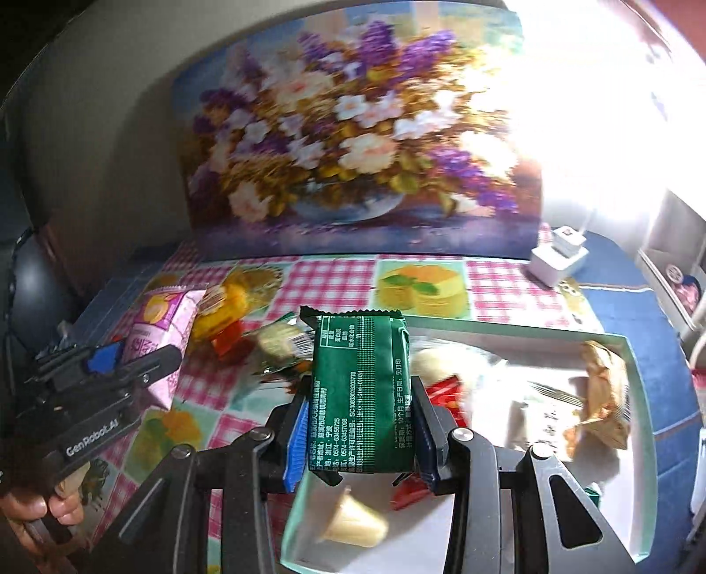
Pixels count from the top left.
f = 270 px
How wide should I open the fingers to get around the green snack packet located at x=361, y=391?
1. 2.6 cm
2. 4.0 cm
2.
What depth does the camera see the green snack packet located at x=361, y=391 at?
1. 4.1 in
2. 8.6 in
1.
